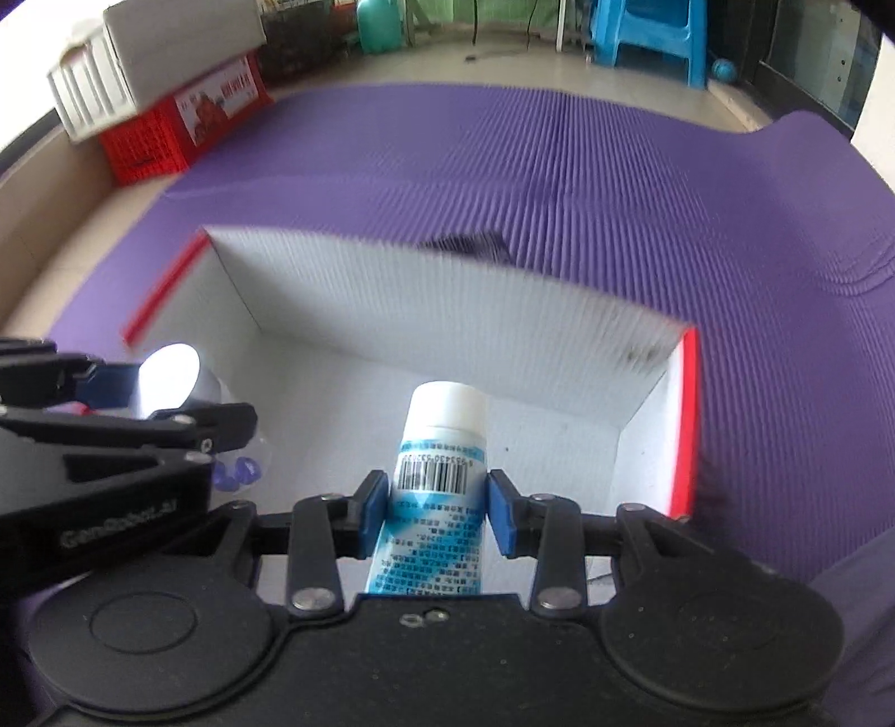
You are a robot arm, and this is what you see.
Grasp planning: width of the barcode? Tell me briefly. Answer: roughly 0.011 m
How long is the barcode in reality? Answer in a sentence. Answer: It comes to about 0.023 m.
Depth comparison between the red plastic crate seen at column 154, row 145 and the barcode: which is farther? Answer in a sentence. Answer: The red plastic crate is more distant.
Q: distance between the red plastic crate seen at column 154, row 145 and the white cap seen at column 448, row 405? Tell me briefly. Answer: Just about 0.815 m.
